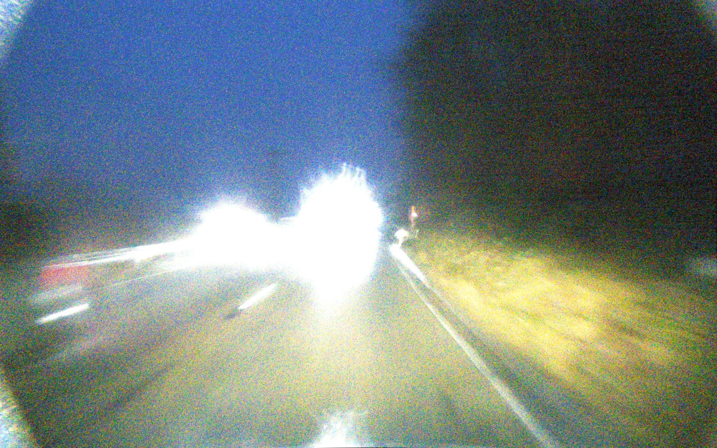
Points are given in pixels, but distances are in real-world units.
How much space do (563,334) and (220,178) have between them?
1114 inches

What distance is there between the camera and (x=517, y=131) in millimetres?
16760

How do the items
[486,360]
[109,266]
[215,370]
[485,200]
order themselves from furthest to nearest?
1. [485,200]
2. [109,266]
3. [486,360]
4. [215,370]

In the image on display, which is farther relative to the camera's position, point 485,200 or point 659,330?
point 485,200

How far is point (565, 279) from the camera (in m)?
9.22

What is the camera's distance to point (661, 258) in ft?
26.1

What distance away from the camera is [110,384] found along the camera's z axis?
5687mm

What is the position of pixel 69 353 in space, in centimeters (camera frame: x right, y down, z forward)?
(-331, 142, 678)

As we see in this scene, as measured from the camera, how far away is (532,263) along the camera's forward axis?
1145 centimetres

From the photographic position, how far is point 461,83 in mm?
19349

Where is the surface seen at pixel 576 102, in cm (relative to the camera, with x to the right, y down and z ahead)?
(500, -265, 1419)

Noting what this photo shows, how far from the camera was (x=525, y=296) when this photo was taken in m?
10.3

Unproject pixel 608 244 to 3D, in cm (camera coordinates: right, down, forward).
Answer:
(399, 38, 988)

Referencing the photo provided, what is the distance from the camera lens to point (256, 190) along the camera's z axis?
110ft

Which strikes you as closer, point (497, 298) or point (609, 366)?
point (609, 366)

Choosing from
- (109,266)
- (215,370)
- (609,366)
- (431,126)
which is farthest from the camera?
(431,126)

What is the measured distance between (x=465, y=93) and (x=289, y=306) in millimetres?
11140

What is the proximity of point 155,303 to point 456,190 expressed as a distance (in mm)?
15434

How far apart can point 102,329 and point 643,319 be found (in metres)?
6.29

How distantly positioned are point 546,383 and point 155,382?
3768mm

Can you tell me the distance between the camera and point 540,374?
19.5 feet

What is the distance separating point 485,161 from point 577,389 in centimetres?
1621

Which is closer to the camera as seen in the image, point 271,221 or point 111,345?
point 111,345
